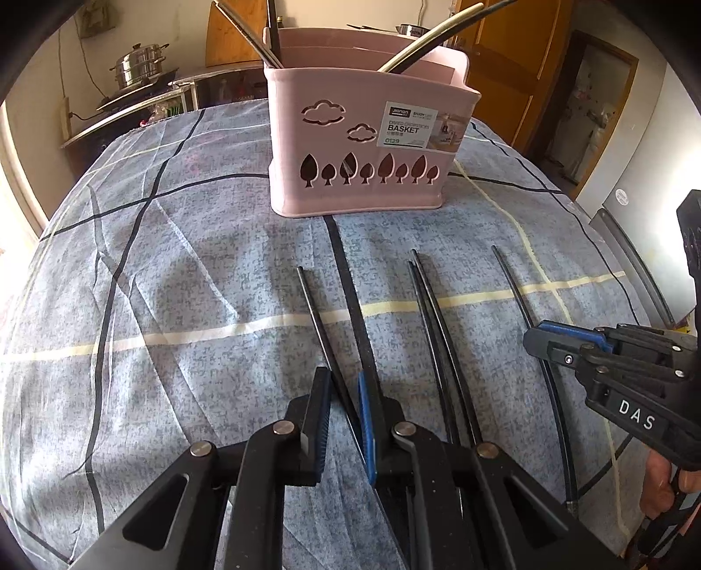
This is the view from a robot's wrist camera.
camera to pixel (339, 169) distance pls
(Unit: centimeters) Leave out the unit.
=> 17
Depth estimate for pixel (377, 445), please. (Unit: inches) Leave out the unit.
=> 3
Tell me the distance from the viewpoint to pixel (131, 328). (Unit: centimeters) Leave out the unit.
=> 13
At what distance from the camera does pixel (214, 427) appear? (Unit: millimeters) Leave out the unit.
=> 107
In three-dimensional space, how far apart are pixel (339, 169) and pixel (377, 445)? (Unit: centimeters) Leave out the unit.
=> 17
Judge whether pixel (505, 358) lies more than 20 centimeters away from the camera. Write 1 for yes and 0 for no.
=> 0
